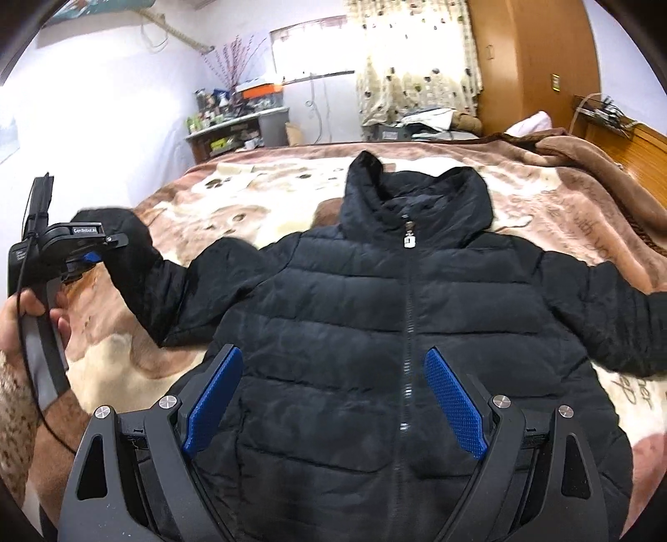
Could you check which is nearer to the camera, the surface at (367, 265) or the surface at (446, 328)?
the surface at (446, 328)
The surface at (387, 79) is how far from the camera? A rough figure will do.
133 cm
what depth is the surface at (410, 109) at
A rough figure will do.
150 cm
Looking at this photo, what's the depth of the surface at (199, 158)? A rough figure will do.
174 cm
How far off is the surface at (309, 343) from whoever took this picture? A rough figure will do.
26 cm
